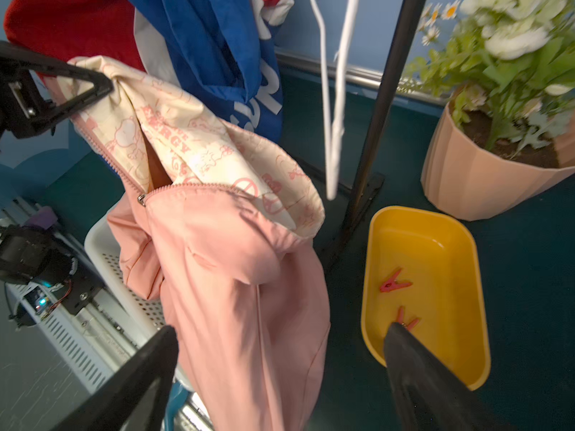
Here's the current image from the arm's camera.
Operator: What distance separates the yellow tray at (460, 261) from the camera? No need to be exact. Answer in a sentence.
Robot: The yellow tray at (460, 261) appears at a camera distance of 17 in.
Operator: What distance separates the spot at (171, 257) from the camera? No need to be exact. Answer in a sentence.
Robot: The spot at (171, 257) appears at a camera distance of 8 in.
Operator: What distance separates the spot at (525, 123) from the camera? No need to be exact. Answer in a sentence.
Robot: The spot at (525, 123) appears at a camera distance of 14 in.
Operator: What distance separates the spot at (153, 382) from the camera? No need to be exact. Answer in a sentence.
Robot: The spot at (153, 382) appears at a camera distance of 3 in.
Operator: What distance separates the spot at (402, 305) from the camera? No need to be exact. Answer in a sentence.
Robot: The spot at (402, 305) appears at a camera distance of 17 in.
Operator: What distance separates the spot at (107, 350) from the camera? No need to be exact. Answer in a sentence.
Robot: The spot at (107, 350) appears at a camera distance of 17 in.
